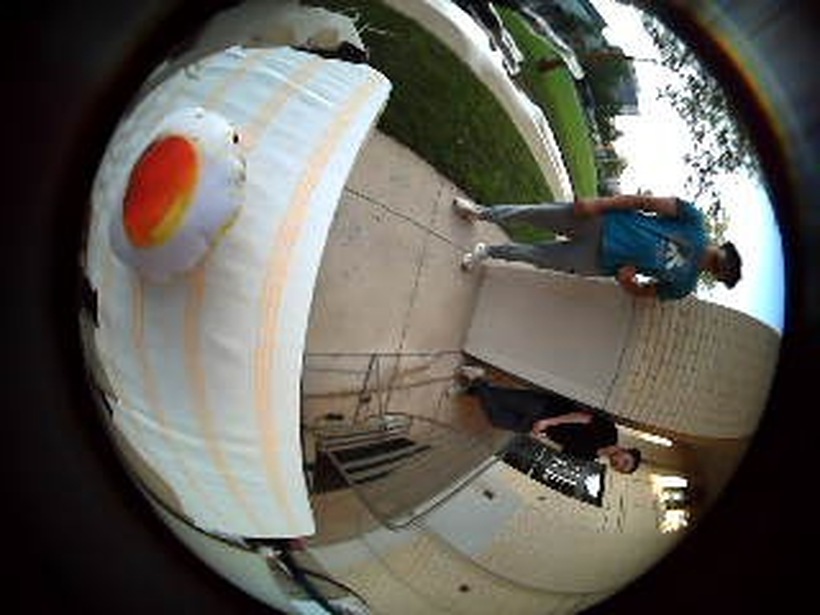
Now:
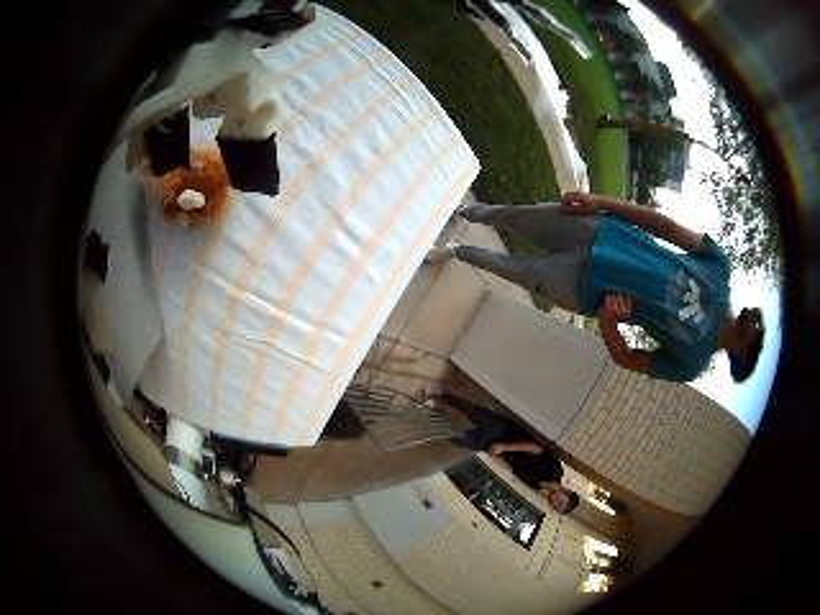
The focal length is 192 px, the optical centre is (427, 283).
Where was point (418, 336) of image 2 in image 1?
[422, 341]
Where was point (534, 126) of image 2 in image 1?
[476, 82]
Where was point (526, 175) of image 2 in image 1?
[483, 131]
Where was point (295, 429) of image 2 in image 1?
[284, 520]
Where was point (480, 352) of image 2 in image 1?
[494, 335]
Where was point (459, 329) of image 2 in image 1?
[465, 317]
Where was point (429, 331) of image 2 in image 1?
[431, 332]
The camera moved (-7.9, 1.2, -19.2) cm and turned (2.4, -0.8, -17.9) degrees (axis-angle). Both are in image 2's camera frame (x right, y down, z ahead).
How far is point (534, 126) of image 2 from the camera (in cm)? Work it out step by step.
In image 1: (476, 82)
Lens distortion: too large to triangulate
Estimated depth ≈ 147.6 cm
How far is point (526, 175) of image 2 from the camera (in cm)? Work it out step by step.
In image 1: (483, 131)
Lens distortion: too large to triangulate
Estimated depth ≈ 161.2 cm
